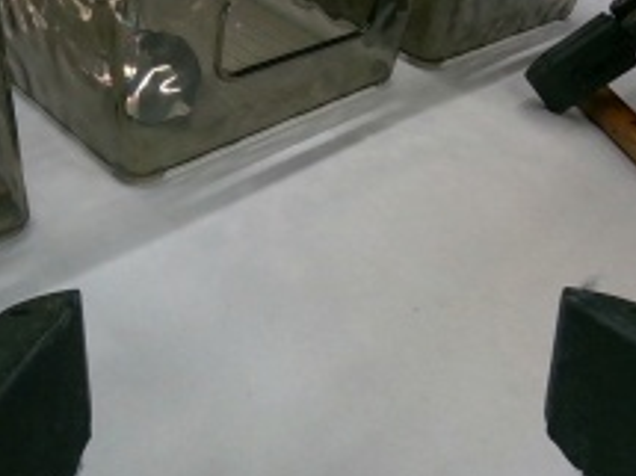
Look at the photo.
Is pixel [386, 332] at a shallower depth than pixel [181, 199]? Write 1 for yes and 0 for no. 1
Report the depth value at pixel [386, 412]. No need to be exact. Roughly 7 in.
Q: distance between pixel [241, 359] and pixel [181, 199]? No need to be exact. Roughly 3 in.
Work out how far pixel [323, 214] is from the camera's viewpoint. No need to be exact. Roughly 9 in.
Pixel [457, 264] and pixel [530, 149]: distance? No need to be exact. Roughly 4 in.
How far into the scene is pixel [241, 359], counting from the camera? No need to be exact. Roughly 7 in.
